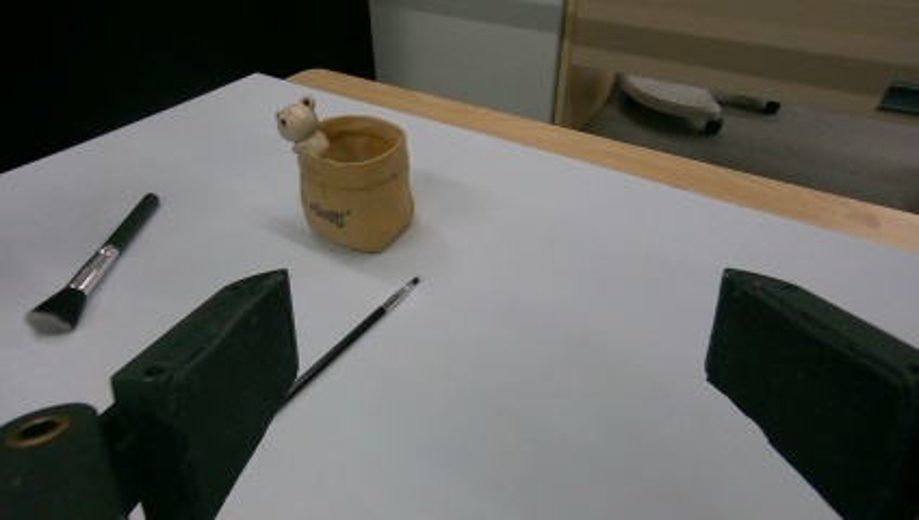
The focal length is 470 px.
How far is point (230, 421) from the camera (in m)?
0.071
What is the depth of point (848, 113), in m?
1.168
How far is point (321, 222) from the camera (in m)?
0.341
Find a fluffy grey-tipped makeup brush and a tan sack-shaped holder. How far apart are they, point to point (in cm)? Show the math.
Fluffy grey-tipped makeup brush: pixel (53, 319), depth ≈ 29.4 cm
Tan sack-shaped holder: pixel (356, 189), depth ≈ 31.3 cm
Offset across the image ≈ 20.6 cm
Depth offset = 31.3 − 29.4 = 1.9 cm
Distance = √(offset across the image² + depth offset²) = √(20.6² + 1.9²) = 20.7 cm
